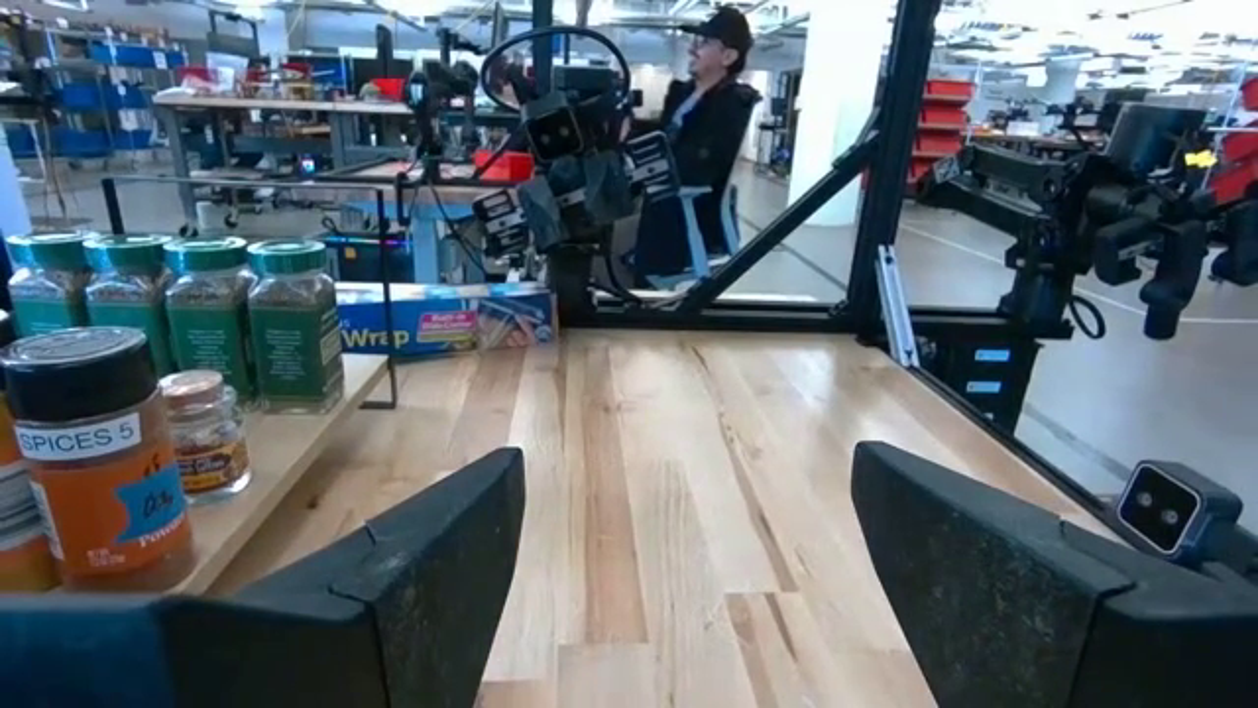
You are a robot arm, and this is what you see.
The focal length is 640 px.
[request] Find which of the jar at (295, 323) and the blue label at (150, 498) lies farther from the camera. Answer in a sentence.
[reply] Comparing the jar at (295, 323) with the blue label at (150, 498), the object at greater depth is the jar.
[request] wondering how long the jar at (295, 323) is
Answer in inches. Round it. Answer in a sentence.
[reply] The longest side of the jar at (295, 323) is approximately 4 in.
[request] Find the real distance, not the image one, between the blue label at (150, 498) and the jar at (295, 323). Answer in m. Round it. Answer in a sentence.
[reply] The blue label at (150, 498) and the jar at (295, 323) are 0.17 m apart.
